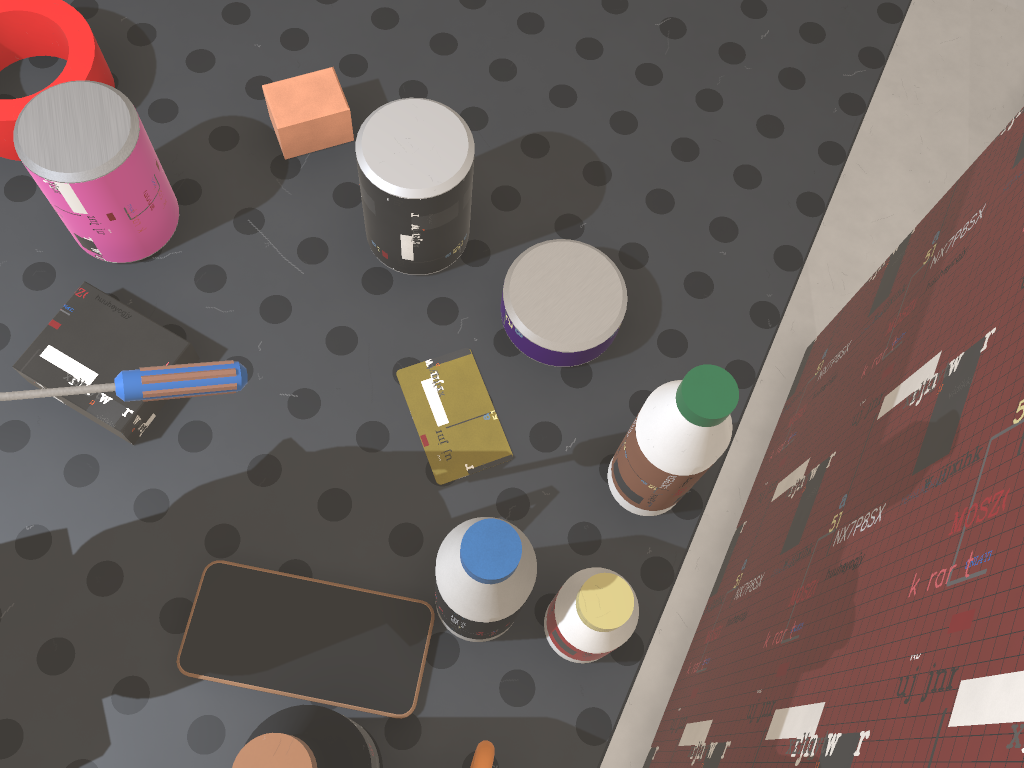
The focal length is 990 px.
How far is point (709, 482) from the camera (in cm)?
66.3
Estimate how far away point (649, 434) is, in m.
0.545
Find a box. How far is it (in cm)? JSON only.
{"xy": [98, 354], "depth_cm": 63.4}
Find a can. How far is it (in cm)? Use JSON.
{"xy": [563, 302], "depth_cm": 66.4}
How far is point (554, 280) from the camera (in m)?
0.669
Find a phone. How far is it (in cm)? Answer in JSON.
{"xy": [307, 639], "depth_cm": 60.0}
